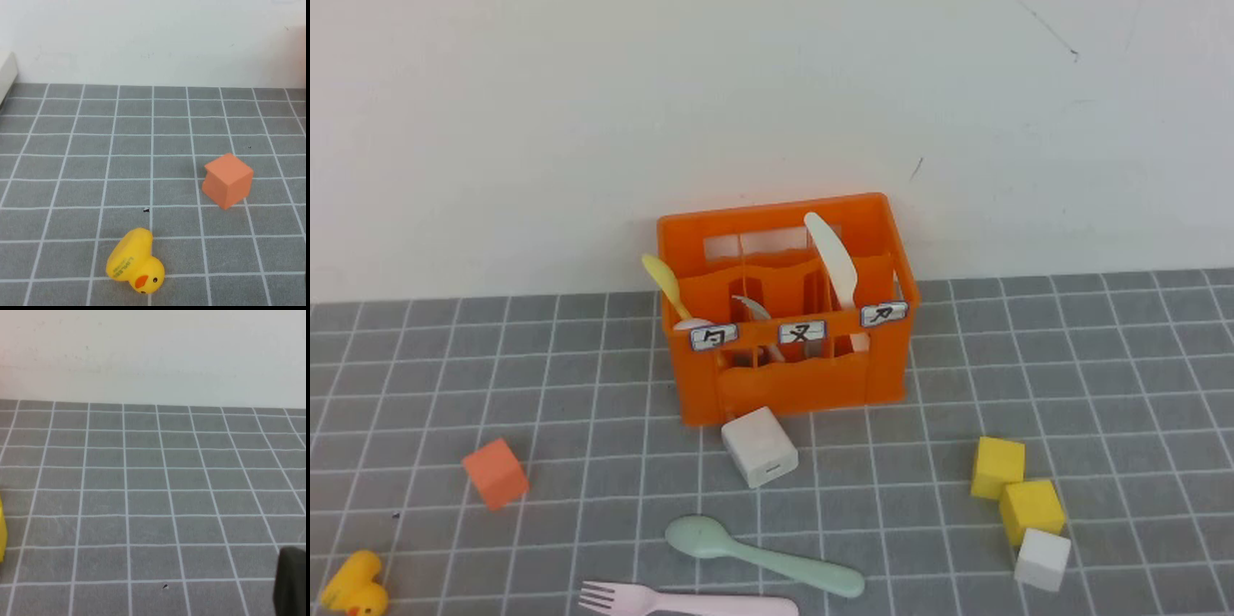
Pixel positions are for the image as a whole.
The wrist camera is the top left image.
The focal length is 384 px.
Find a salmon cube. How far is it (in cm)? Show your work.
Pixel: (228, 179)
Edge pixels: (212, 199), (241, 161)
Apparent size = √((241 - 212)² + (199 - 161)²) = 48 px
Actual size ≈ 5.0 cm
Distance from the camera = focal length × actual size / apparent size = 384 × 5.0 / 48 = 40.0 cm
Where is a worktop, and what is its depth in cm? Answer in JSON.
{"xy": [82, 160], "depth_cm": 44.3}
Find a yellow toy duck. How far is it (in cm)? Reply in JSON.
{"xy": [135, 263], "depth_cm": 30.0}
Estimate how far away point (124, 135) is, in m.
0.48
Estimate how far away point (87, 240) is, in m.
0.36
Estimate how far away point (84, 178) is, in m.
0.42
